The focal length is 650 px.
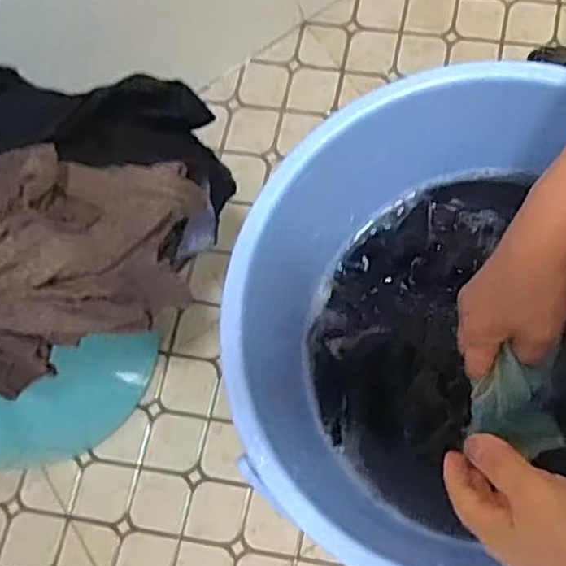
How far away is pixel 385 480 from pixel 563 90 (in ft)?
1.115

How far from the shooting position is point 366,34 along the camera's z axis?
3.051 feet

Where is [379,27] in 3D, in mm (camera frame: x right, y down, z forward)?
(145, -359, 929)

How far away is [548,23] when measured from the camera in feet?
2.807

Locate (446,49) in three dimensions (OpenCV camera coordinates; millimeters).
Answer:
(233, -323, 887)

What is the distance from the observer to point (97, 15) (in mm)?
906

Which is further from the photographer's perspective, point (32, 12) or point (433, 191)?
point (32, 12)

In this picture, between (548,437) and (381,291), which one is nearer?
(548,437)

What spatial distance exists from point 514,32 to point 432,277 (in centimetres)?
49.5

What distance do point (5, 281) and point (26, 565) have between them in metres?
0.505

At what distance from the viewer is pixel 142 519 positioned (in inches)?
32.06

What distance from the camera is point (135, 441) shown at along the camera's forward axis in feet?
2.776

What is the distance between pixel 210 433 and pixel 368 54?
1.812ft

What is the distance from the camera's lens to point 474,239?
0.562 metres

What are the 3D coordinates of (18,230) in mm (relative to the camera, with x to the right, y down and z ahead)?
(-157, -31, 463)

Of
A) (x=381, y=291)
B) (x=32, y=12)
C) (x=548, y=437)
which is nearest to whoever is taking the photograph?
(x=548, y=437)

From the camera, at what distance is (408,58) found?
905 millimetres

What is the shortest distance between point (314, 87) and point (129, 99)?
420mm

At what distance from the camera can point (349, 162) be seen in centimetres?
64.7

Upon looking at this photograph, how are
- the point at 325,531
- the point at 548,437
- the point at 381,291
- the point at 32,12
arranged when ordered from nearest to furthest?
the point at 325,531, the point at 548,437, the point at 381,291, the point at 32,12

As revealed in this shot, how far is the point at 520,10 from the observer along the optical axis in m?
0.874

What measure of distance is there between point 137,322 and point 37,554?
490 millimetres
